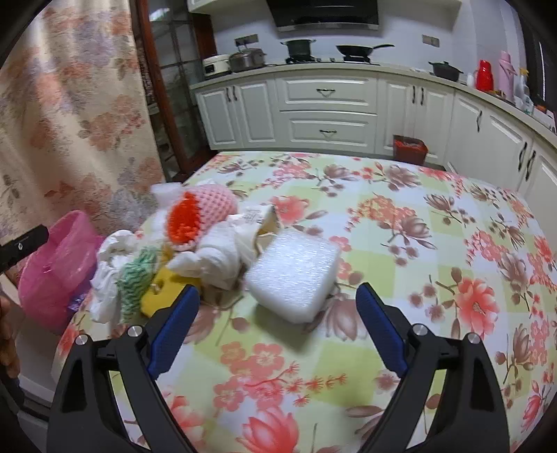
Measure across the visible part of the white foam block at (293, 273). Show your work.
True size ≈ 7.4 cm
Opposite edges: (272, 310), (316, 237)
Size in the image = √((316 - 272)² + (310 - 237)²) = 85 px
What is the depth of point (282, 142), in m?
1.68
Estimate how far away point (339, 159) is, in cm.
40.8
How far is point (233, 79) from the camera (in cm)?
138.7
